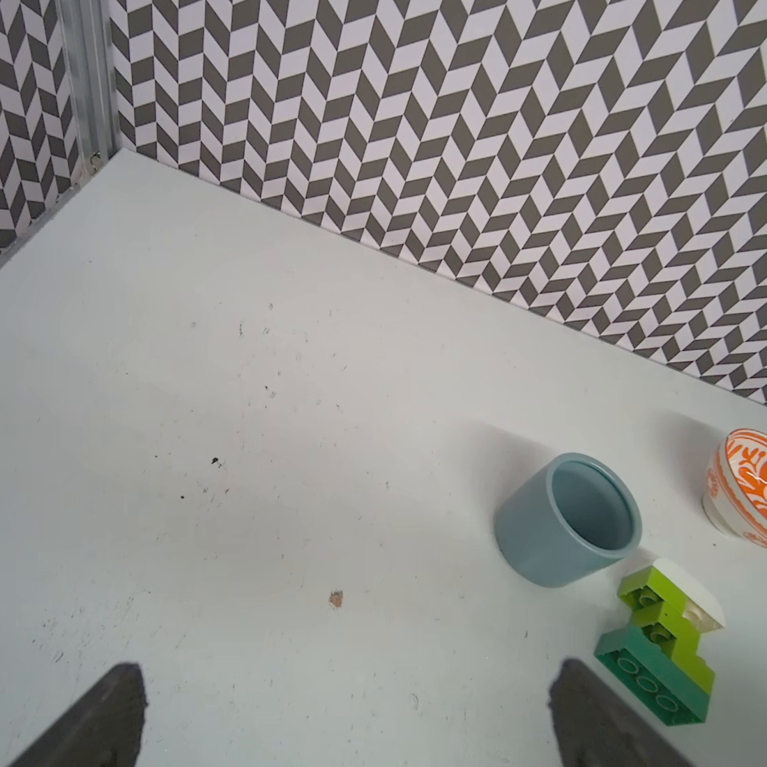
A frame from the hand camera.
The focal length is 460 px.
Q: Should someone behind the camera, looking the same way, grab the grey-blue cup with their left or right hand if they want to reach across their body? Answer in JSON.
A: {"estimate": "left"}
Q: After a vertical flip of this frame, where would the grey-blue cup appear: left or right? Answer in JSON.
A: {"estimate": "right"}
